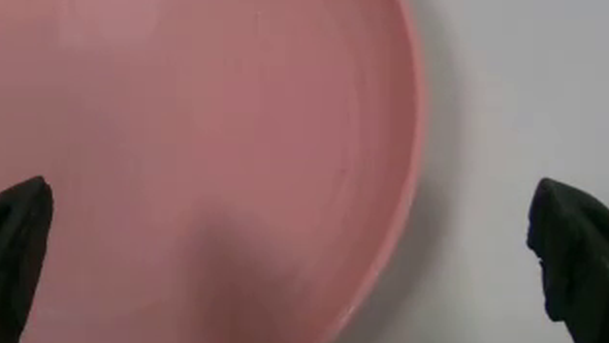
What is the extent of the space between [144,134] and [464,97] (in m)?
0.089

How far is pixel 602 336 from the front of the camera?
10.0 centimetres

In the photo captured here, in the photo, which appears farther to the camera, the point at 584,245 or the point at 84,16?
the point at 84,16

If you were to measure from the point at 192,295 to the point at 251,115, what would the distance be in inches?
2.05

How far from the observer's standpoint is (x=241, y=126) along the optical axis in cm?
17.5

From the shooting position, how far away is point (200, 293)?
6.37 inches

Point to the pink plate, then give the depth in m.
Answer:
(99,134), 0.178 m

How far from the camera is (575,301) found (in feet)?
0.357

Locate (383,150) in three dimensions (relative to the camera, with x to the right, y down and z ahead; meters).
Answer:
(0.019, -0.005, 0.161)

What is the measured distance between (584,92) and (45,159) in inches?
5.85

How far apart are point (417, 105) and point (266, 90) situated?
0.044 meters

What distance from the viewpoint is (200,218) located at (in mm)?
169

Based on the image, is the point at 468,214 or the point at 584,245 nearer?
the point at 584,245

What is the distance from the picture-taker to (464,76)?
0.177m

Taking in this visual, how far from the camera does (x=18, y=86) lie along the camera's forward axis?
0.601ft

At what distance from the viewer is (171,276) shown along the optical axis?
16.4 centimetres

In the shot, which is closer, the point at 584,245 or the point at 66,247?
the point at 584,245

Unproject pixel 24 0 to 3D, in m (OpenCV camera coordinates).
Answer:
(-0.086, -0.052, 0.189)
